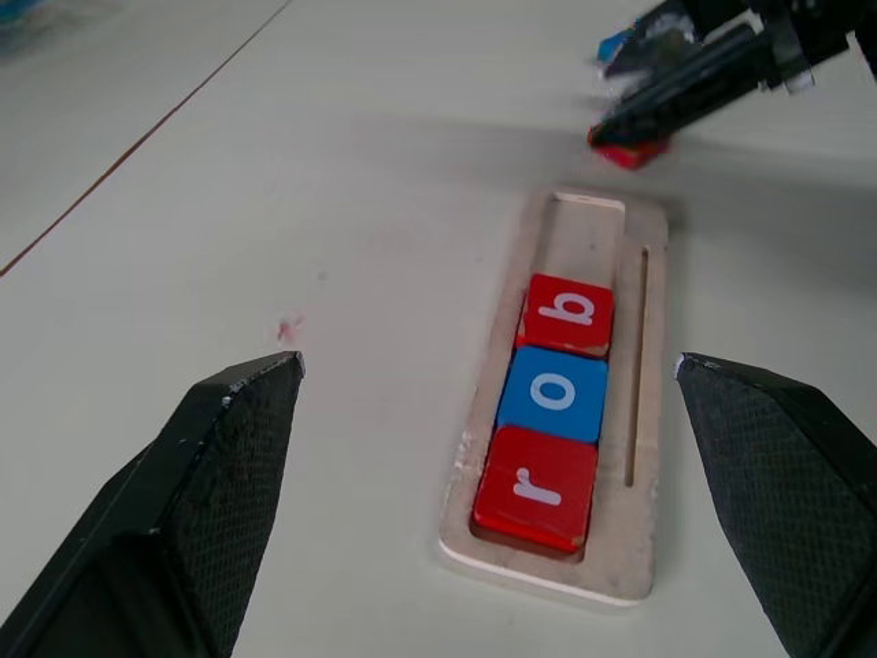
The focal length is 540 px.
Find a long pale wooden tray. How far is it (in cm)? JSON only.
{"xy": [585, 236], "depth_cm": 22.2}
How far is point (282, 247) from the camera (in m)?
0.225
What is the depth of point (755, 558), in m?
0.078
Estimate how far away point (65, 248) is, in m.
0.227
